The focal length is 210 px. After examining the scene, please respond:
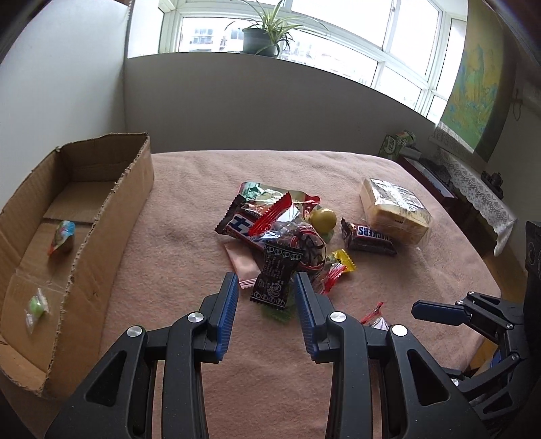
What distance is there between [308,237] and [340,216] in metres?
0.107

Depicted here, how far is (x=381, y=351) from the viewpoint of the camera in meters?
0.061

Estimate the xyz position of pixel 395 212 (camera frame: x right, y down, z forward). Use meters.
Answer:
(0.140, -0.013, 0.196)

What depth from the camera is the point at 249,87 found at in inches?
23.02

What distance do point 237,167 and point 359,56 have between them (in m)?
1.715

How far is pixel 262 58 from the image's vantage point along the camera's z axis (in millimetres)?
519

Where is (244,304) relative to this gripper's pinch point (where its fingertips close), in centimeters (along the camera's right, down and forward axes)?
(-1.7, 2.8, 2.3)

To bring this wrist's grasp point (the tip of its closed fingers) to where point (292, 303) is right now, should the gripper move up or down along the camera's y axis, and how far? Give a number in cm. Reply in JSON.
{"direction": "down", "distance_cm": 2.8}

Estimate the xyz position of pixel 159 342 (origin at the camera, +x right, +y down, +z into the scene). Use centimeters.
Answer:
(-4.3, 4.7, 6.5)

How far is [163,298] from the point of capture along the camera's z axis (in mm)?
141

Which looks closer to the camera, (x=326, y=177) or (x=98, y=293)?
(x=98, y=293)

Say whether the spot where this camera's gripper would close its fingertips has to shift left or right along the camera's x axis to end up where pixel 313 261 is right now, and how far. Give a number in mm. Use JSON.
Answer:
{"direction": "right", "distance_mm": 35}

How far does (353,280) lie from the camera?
7.26 inches

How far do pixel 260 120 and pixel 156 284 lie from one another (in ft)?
2.233

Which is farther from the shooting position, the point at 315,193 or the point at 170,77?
the point at 170,77

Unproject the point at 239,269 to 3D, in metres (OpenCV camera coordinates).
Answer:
(-0.023, 0.037, 0.168)

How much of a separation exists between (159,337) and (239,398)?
0.258 feet

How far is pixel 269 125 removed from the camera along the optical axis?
70.0 centimetres

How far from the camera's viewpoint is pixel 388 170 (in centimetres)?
40.3

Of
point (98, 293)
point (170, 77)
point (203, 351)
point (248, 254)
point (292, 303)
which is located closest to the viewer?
point (203, 351)

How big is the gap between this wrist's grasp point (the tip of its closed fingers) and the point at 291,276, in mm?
29

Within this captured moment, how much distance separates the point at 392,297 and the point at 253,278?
142 millimetres

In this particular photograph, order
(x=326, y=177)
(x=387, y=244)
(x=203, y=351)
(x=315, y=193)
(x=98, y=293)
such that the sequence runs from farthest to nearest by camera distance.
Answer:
1. (x=326, y=177)
2. (x=315, y=193)
3. (x=387, y=244)
4. (x=98, y=293)
5. (x=203, y=351)

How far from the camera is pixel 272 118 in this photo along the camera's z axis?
2.237 feet

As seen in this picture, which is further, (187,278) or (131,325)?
(187,278)

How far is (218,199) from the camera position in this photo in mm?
231

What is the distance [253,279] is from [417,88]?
2.402 meters
